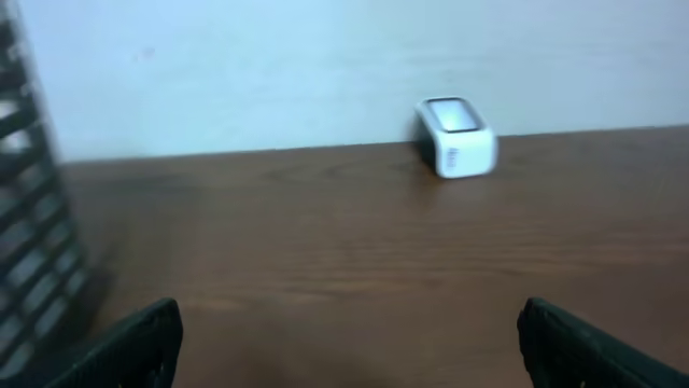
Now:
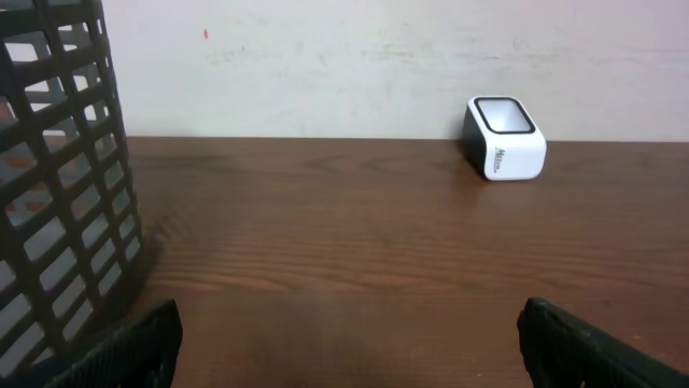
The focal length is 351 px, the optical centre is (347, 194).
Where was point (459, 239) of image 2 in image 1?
[419, 239]
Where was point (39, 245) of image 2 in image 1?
out of view
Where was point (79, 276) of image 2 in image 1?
[14, 316]
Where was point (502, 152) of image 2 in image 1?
[454, 150]
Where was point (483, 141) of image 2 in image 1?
[435, 141]
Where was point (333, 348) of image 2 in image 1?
[299, 361]
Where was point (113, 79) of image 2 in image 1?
[44, 103]
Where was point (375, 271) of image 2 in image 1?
[338, 278]
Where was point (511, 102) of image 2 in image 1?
[460, 102]
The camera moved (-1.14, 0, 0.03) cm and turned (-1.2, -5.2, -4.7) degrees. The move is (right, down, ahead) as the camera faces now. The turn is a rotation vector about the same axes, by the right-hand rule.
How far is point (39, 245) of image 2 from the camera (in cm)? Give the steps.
Match in image 1: out of view, so can't triangulate
Estimated depth ≈ 20.2 cm
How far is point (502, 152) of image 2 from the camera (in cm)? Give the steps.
Match in image 1: (454, 150)
Lens distortion: small
Without the rotation = (454, 150) rotated by (1.2, 5.2, 4.7) degrees = (494, 152)
Shift in x = 494 - 502 = -8 px, too small to triangulate
Estimated depth ≈ 47.5 cm
